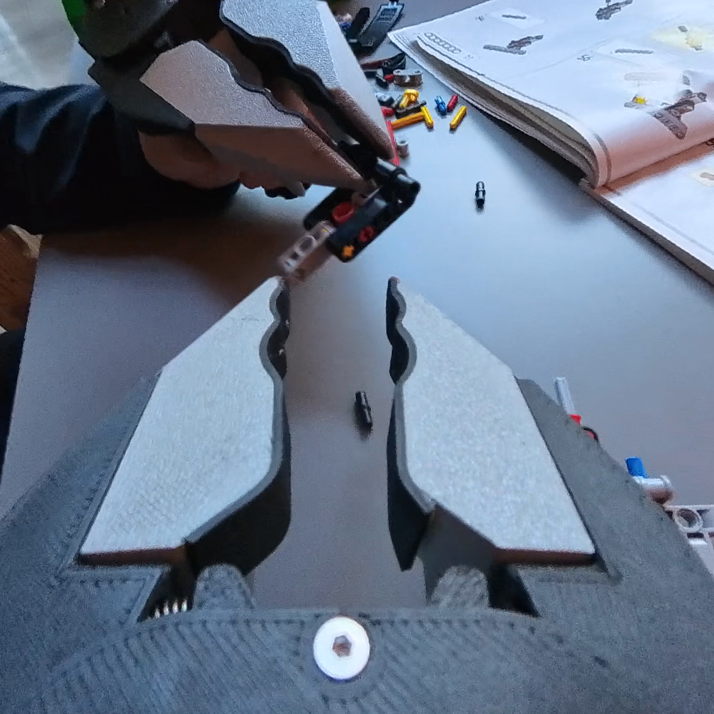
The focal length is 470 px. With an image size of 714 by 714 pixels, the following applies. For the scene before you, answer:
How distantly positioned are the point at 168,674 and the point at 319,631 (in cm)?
1.6

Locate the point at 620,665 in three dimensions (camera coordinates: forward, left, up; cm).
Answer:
(5.6, -2.9, -3.4)

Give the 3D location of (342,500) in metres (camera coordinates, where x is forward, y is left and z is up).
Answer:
(0.187, 0.006, -0.055)

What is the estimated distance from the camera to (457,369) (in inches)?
3.87

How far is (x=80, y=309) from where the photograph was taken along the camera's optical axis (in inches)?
10.70

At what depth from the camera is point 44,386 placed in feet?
0.796

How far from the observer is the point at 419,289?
24.0 cm

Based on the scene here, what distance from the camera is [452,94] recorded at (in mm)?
337

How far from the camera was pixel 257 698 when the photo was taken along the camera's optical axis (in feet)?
0.157

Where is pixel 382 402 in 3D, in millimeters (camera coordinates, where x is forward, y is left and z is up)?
(207, -11, -19)

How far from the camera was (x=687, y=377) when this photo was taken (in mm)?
193

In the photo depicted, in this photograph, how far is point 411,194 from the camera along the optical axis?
0.136 metres

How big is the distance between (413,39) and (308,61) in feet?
1.016

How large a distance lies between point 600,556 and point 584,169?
0.801ft

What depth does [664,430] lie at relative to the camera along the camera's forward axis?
18.3cm
